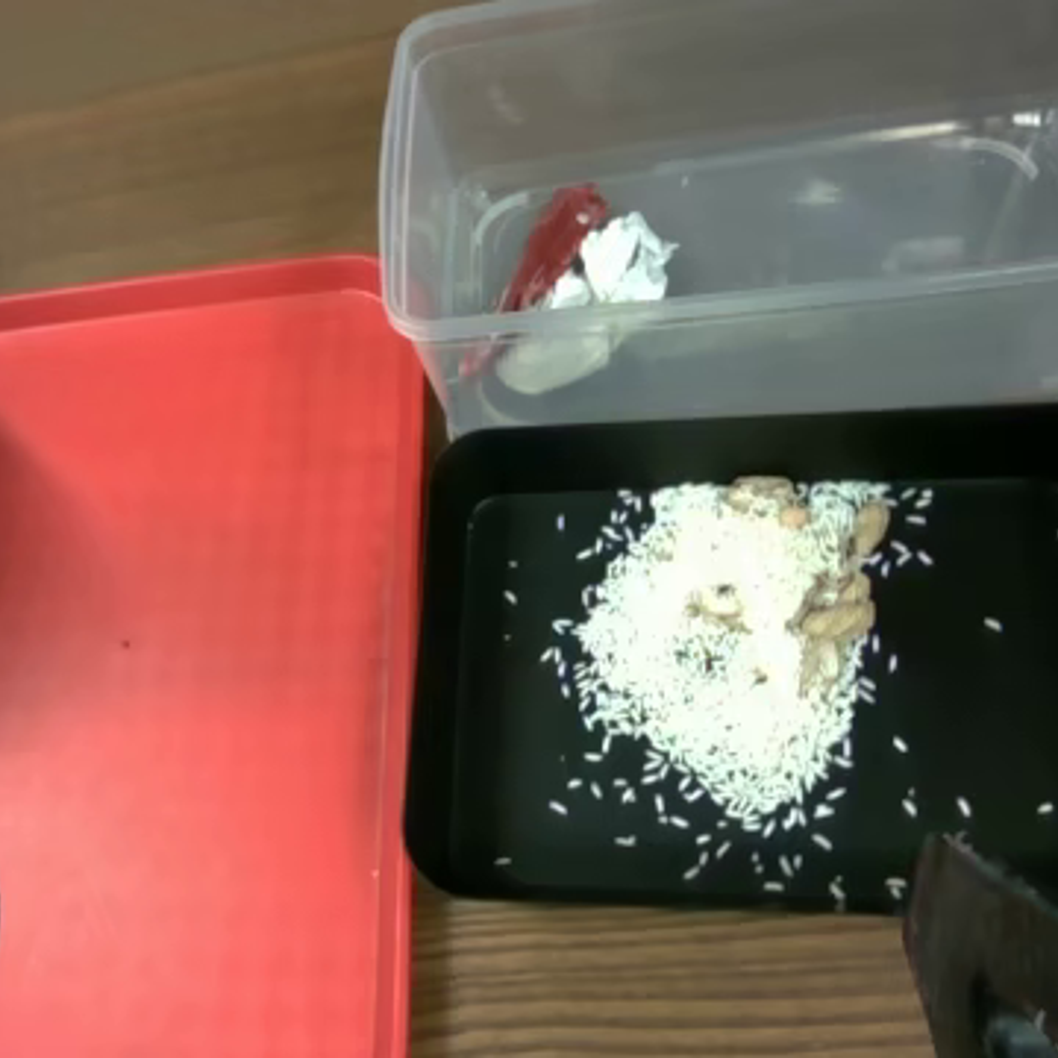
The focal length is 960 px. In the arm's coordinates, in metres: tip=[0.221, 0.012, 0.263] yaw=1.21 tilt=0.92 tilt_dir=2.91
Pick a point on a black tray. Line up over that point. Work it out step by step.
Black tray: at (1056, 709)
Spot straight below the gripper: (574, 981)
Gap right in the picture ≈ 0.181 m
Gap up in the picture ≈ 0.090 m
Picture right, in the arm's axes = (cos(yaw), sin(yaw)) = (cos(1.21), sin(1.21)) = (0.353, 0.936)
Picture up, in the arm's axes = (-sin(yaw), cos(yaw)) = (-0.936, 0.353)
Move = gap right × picture right + gap up × picture up = 0.181 × (0.353, 0.936) + 0.090 × (-0.936, 0.353) = (-0.020, 0.201) m
Target = tip + move = (0.221, 0.012) + (-0.020, 0.201) = (0.201, 0.213) m
Distance to move = √((-0.020)² + 0.201²) = 0.202 m
Lined up to begin with (within 0.02 m)? 0.202 ≥ 0.02, so no
